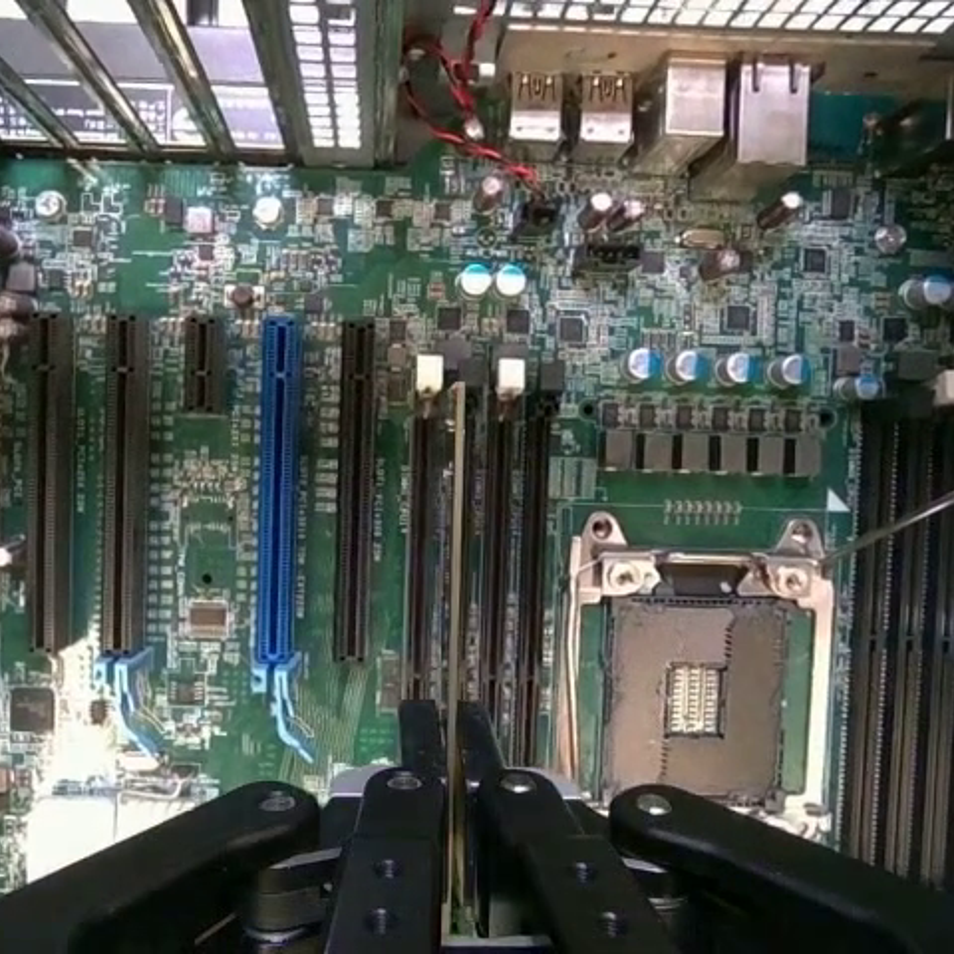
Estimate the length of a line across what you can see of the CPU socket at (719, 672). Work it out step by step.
Physical span ≈ 7.7 cm
Opposite edges: (560, 667), (830, 677)
Span in the image = sqrt((830 - 560)^2 + (677 - 667)^2) = 270 px
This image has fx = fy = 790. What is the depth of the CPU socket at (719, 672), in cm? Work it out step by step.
Distance = focal length * physical span / span in the image = 790 * 7.7 / 270 = 22.5 cm
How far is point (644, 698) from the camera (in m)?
0.21
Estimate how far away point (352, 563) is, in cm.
21.0
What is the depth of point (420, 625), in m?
0.21
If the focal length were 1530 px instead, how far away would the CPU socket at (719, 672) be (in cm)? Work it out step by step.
Distance = focal length * physical span / span in the image = 1530 * 7.7 / 270 = 43.6 cm
